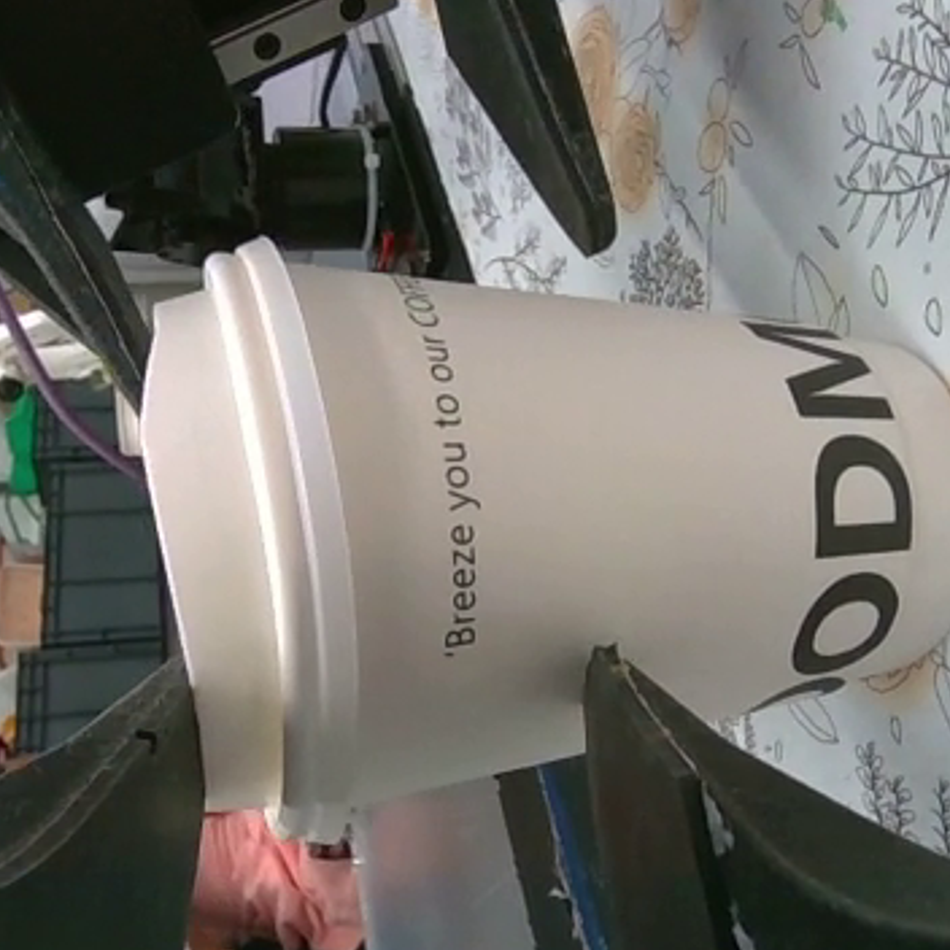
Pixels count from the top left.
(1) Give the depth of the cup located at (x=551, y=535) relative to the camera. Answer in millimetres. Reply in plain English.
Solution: The camera sees the cup located at (x=551, y=535) at a depth of 139 millimetres.
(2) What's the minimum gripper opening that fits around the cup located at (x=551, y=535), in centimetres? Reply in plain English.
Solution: Measured across, the cup located at (x=551, y=535) comes to 7.1 centimetres.
